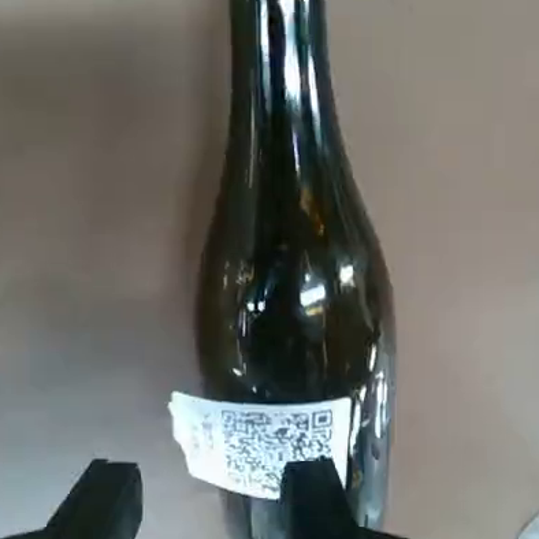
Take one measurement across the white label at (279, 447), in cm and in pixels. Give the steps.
Physical span: about 6.9 cm
Opposite edges: (178, 444), (346, 449)
Apparent span = sqrt((346 - 178)^2 + (449 - 444)^2) = 168 px
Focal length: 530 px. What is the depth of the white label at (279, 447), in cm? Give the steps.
Depth = focal length * physical span / apparent span = 530 * 6.9 / 168 = 21.8 cm
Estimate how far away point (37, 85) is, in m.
0.187
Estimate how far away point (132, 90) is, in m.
0.197
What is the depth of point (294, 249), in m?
0.187
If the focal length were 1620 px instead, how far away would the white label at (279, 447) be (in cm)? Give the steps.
Depth = focal length * physical span / apparent span = 1620 * 6.9 / 168 = 66.5 cm
